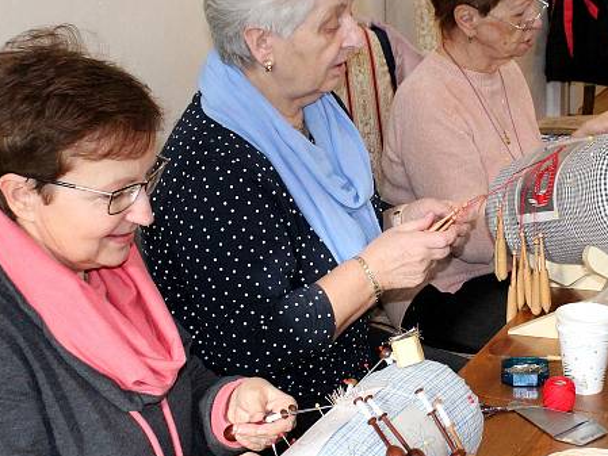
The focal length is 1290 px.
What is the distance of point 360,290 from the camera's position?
2.14m

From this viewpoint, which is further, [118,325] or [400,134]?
[400,134]

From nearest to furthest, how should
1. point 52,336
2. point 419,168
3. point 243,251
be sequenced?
1. point 52,336
2. point 243,251
3. point 419,168

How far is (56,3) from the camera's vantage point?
2.81m

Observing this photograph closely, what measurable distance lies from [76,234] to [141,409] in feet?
0.82

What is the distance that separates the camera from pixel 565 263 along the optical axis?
209cm

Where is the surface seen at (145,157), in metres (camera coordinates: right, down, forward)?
(-0.20, -0.09, 1.65)

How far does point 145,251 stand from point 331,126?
1.64 ft

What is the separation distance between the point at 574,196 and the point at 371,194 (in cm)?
60

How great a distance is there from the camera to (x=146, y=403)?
5.59ft

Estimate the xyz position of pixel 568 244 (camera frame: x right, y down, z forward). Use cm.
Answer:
(42, 3, 202)

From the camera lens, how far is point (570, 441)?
1.68m

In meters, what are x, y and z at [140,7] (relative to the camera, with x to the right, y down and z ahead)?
(-0.38, -0.52, 3.06)

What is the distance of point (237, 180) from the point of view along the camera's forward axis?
214 centimetres

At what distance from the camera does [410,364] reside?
157 cm

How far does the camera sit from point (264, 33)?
2.25 meters

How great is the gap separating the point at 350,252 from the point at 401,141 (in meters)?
0.63

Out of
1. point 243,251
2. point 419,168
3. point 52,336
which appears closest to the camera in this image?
point 52,336

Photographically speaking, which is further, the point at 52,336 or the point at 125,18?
the point at 125,18

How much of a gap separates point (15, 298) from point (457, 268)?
1.40 meters

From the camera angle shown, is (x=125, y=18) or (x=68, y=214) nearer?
(x=68, y=214)

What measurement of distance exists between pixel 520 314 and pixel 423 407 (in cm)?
68

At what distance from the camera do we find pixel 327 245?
2279 millimetres
